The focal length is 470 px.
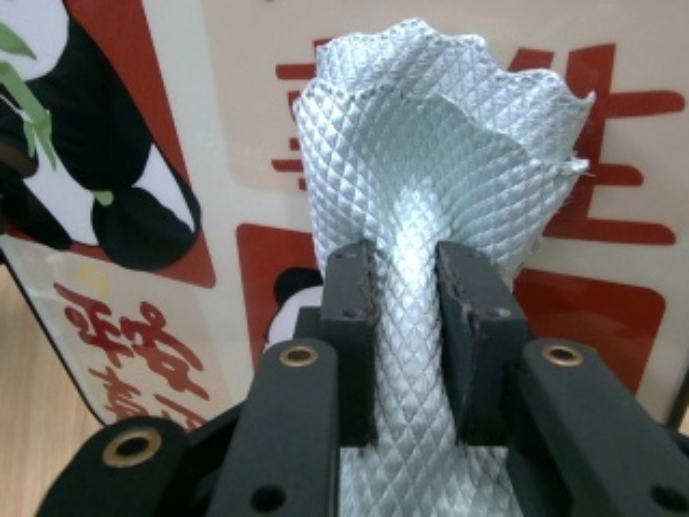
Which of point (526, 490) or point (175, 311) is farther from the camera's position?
point (175, 311)

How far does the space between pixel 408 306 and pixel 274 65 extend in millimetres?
72

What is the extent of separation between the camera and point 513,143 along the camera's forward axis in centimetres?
8.5

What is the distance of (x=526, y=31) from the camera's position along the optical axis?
3.59 inches

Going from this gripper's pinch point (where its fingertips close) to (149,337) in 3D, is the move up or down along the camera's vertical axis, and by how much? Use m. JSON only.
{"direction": "down", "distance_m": 0.028}

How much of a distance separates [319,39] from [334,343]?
6.4 cm

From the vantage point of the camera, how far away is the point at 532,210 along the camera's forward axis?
0.292ft

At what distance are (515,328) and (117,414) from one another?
0.944 ft

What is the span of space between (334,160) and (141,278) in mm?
137

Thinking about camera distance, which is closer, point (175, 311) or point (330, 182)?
point (330, 182)

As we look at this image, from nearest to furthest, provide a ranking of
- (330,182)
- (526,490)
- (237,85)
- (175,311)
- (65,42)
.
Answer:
1. (526,490)
2. (330,182)
3. (237,85)
4. (65,42)
5. (175,311)

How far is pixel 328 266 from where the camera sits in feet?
0.302

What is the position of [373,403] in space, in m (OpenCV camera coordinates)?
(0.005, 0.025, 0.080)

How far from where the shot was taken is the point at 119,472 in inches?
2.13

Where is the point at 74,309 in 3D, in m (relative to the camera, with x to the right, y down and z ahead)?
(-0.139, 0.026, 0.245)

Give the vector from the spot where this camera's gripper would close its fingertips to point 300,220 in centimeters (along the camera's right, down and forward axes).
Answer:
(-2.7, -2.0, 3.0)

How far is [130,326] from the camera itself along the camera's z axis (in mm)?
226

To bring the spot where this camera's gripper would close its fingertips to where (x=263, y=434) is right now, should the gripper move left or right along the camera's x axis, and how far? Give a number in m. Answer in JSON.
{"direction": "left", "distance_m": 0.023}

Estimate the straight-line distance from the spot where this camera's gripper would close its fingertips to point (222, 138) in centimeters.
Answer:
7.2

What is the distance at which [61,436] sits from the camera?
33.1 centimetres

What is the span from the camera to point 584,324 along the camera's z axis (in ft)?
0.382

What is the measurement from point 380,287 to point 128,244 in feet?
0.445

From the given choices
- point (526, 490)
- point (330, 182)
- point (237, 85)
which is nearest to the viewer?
point (526, 490)

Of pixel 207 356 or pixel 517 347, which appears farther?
pixel 207 356

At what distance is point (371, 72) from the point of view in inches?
3.50

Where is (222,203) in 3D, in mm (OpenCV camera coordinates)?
(-39, -18, 154)
